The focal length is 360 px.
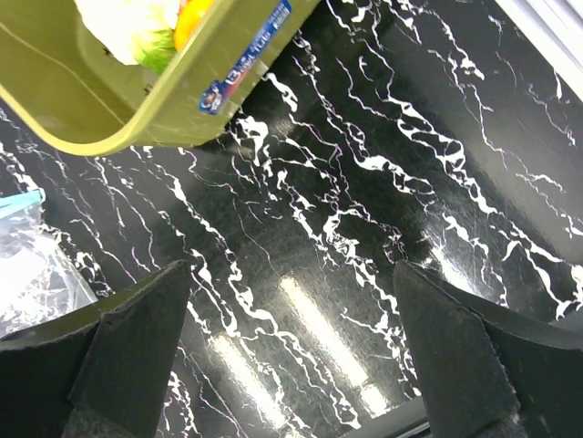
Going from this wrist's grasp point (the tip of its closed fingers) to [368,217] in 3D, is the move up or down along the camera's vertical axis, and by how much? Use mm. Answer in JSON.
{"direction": "up", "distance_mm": 25}

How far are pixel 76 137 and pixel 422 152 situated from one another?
319mm

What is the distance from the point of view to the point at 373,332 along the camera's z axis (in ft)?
1.30

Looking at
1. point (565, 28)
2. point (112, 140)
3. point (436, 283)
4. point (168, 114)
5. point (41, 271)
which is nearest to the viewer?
point (436, 283)

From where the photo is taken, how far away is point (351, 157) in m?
0.38

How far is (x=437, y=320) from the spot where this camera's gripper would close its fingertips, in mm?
63

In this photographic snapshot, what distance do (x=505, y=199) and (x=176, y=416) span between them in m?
0.49

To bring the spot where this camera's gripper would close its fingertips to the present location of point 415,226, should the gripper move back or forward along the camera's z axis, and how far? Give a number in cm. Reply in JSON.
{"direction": "forward", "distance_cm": 22.3}

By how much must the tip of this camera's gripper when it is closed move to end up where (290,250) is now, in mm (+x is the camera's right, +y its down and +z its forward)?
(-4, 12, 265)

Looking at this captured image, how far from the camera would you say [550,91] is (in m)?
0.33

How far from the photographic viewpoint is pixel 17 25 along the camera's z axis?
1.170 ft

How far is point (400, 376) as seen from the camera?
394 mm

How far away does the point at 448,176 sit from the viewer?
1.176 ft

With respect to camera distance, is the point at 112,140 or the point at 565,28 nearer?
the point at 112,140

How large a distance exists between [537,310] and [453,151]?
17.9 cm

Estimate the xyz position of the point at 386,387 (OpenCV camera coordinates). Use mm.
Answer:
(103, 185, 400)

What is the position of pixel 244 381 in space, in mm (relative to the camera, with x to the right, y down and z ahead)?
(-64, 201, 450)

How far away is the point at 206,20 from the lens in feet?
0.77

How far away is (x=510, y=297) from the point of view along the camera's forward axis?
0.35 m

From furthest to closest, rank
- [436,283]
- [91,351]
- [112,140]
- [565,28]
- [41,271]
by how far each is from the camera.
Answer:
[41,271] > [565,28] > [112,140] > [436,283] > [91,351]

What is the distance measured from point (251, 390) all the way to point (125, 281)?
22.4 cm

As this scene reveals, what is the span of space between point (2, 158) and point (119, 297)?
58.0 centimetres

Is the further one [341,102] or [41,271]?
[41,271]

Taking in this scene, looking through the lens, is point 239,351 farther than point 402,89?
Yes

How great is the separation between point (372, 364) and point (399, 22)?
365 millimetres

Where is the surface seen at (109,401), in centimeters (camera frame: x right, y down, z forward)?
(-4.5, 4.3, 8.5)

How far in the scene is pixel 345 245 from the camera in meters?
0.40
